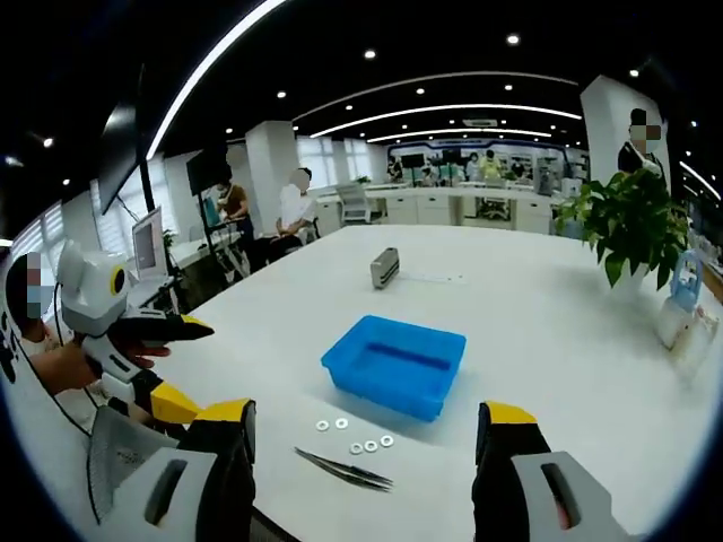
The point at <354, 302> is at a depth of 0.57 m.
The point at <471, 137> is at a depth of 4.75 m.
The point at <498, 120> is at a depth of 3.58 m.
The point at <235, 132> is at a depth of 3.12 m.
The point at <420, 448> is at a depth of 0.22 m.
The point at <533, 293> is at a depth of 0.49 m.
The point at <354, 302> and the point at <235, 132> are 4.41 m apart.
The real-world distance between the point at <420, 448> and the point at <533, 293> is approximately 0.48 m.
